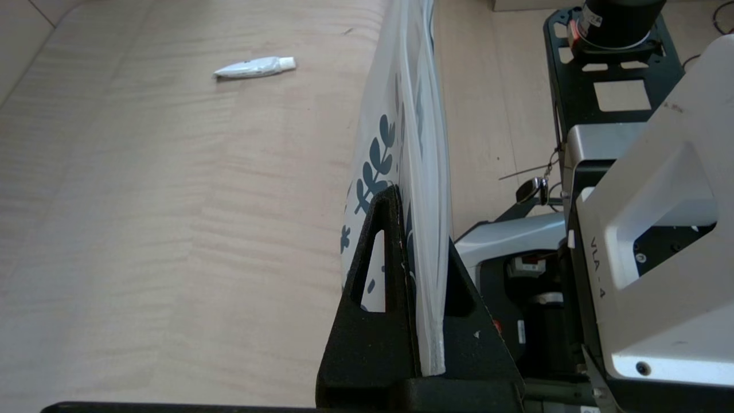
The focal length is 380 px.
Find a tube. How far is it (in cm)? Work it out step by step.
Pixel: (255, 67)
Opposite edges: (213, 75), (295, 61)
Size in the image = sqrt((295 - 213)**2 + (75 - 61)**2) = 83 px
Physical size ~ 7.6 cm
Distance from the camera = focal length * physical size / size in the image = 380 * 7.6 / 83 = 34.8 cm
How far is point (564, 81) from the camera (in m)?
0.494
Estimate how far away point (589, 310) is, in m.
0.382
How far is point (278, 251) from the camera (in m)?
0.251
